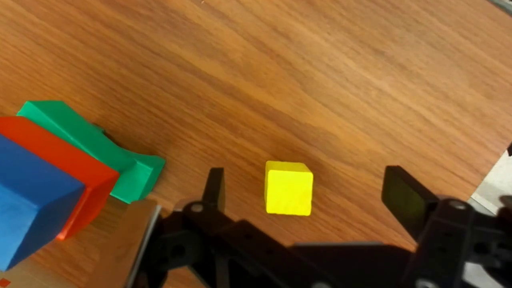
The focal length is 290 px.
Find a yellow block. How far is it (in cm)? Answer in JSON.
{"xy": [289, 176], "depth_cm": 19.1}
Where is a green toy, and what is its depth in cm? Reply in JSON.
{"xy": [139, 167], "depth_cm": 19.3}
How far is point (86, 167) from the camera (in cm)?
14.6
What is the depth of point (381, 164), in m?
0.218
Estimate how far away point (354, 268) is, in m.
0.085
